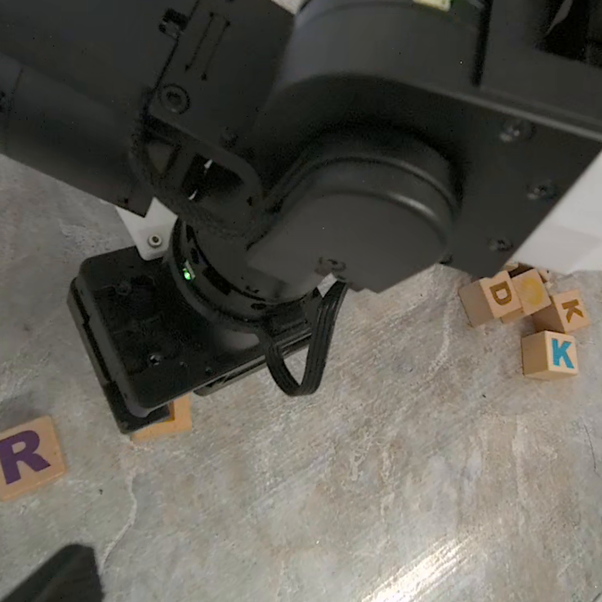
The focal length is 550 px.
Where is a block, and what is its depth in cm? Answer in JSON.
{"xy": [24, 450], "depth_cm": 26.6}
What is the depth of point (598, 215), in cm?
11.6
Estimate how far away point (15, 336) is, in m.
0.30
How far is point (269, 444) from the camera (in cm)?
34.2
